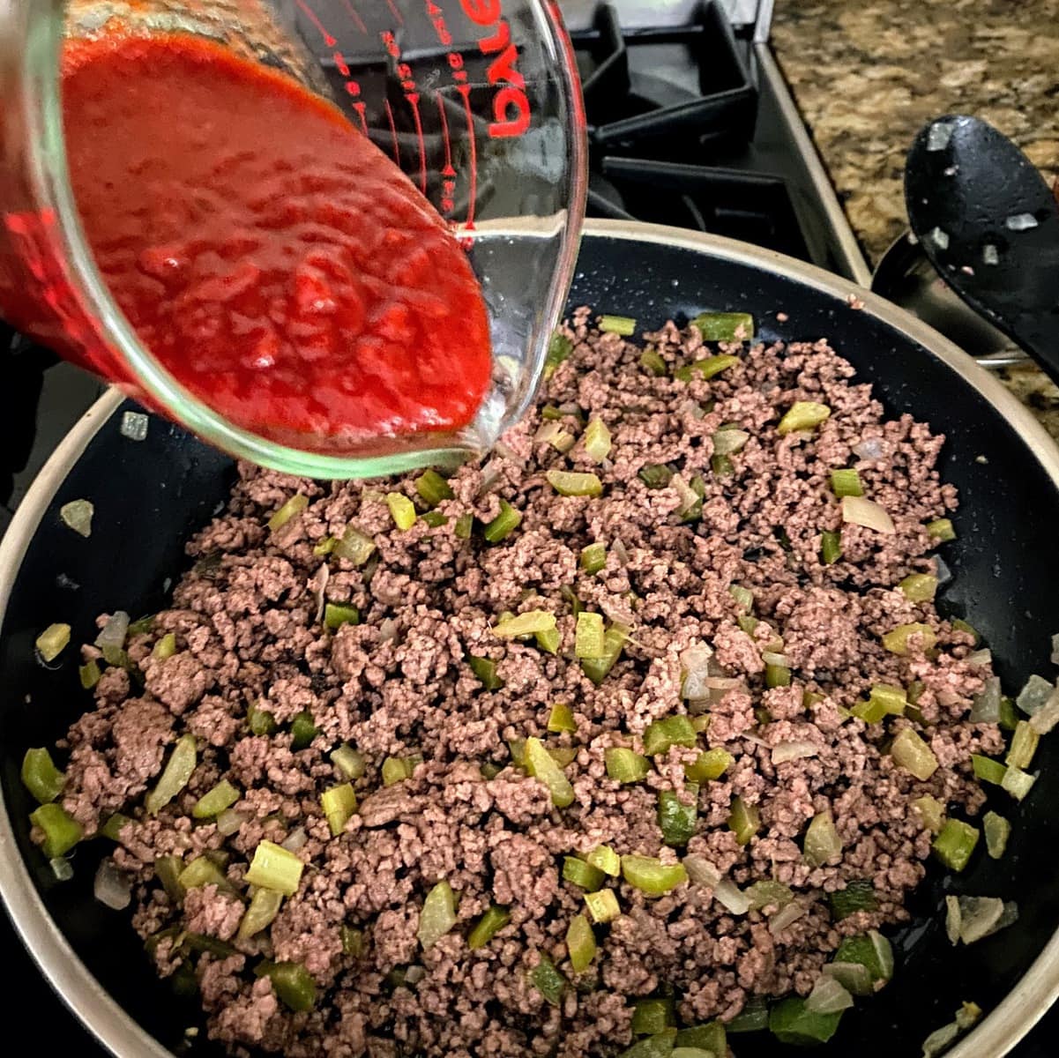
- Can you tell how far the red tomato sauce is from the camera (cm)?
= 30.5
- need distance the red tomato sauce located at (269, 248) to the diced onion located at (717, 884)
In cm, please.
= 16.6
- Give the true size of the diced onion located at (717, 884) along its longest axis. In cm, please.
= 1.8
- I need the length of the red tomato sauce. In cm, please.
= 11.1
